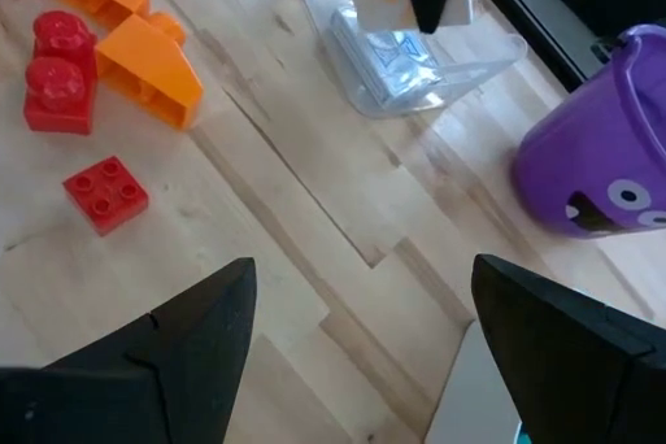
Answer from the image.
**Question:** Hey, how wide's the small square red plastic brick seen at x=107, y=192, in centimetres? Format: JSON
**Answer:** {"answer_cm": 3.1}

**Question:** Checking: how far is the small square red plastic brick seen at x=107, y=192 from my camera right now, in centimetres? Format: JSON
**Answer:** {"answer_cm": 23.1}

